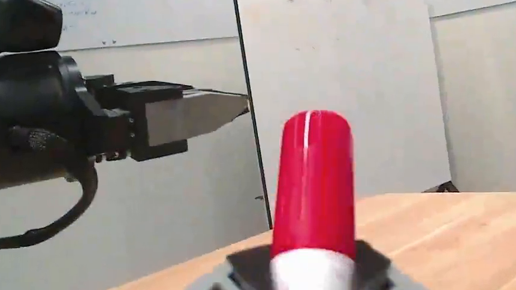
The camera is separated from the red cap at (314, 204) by 12.9 cm.
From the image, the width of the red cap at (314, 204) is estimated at 1.8 cm.
